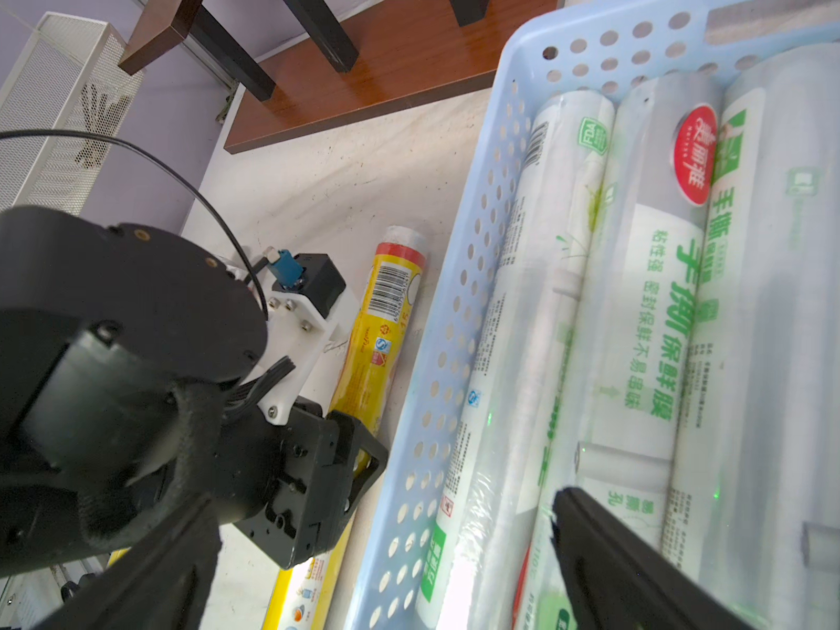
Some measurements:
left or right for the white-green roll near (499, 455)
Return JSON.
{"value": "right"}
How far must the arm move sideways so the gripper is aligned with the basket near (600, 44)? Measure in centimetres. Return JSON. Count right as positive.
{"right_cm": 12.0}
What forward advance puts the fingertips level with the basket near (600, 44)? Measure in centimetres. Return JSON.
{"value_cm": 17.6}
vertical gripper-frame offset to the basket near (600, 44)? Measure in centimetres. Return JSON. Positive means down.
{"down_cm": -12.3}
